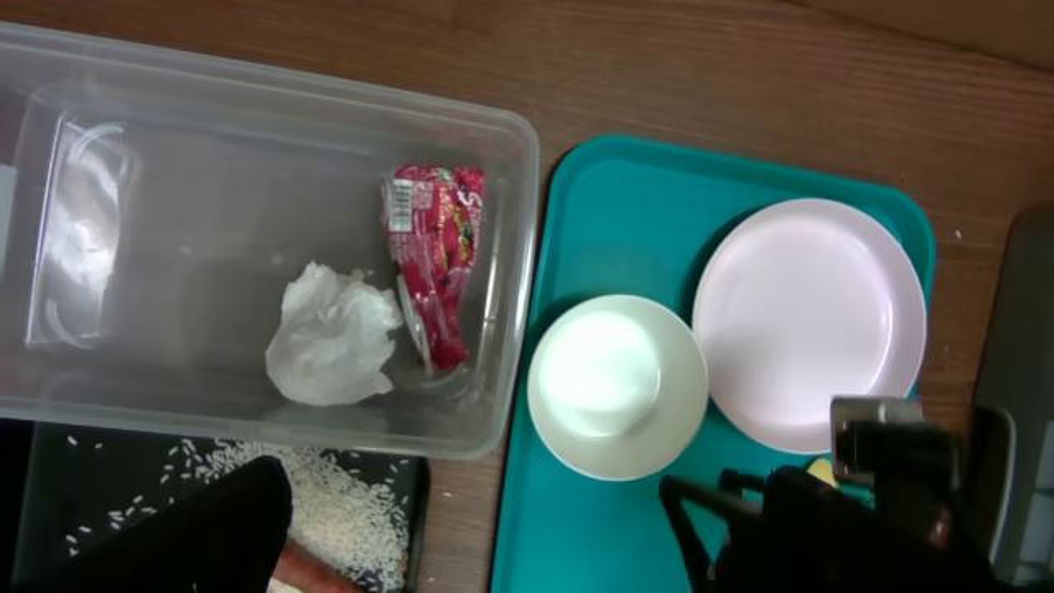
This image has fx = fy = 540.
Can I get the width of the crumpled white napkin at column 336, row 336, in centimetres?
approx. 7.1 centimetres
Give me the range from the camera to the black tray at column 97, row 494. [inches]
approx. 14.0 inches
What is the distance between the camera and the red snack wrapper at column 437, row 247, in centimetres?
approx. 36.1 centimetres
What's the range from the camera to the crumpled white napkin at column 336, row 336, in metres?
approx. 0.319 metres
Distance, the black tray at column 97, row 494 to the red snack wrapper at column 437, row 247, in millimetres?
approx. 282 millimetres
